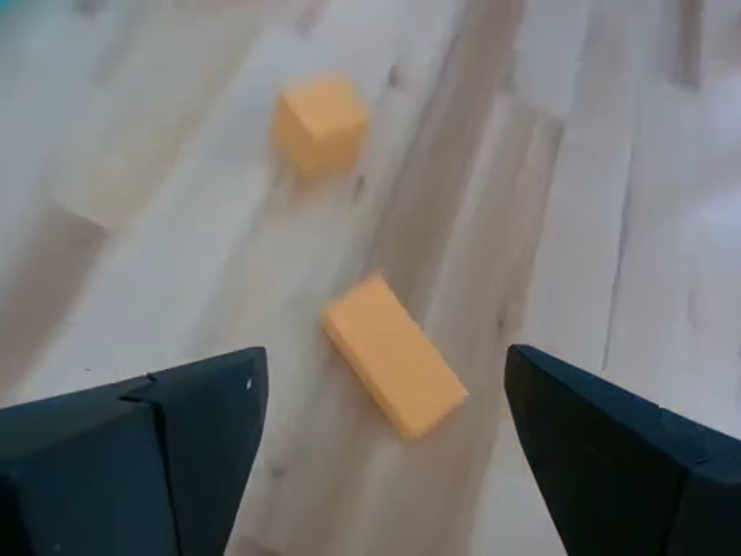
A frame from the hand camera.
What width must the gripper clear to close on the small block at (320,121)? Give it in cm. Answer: 4.4
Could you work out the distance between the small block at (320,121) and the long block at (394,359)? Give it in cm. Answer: 10.6
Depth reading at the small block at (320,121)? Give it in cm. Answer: 21.6
